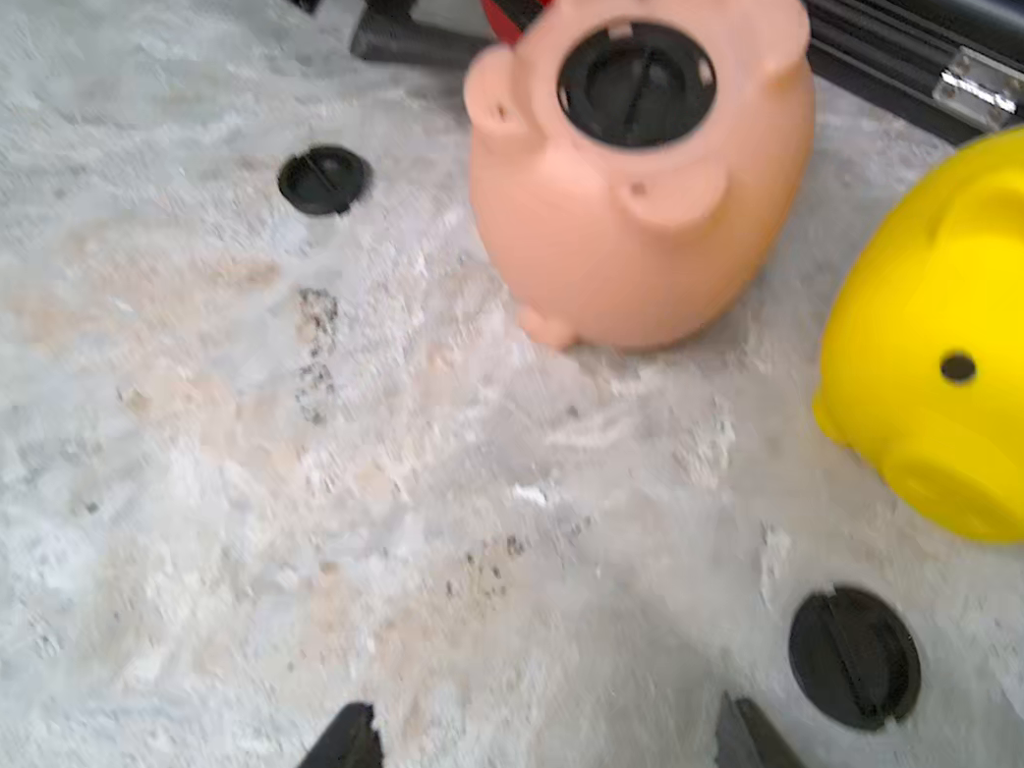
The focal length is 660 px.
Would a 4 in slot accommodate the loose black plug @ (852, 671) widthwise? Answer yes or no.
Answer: yes
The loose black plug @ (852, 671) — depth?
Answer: 194 mm, roughly.
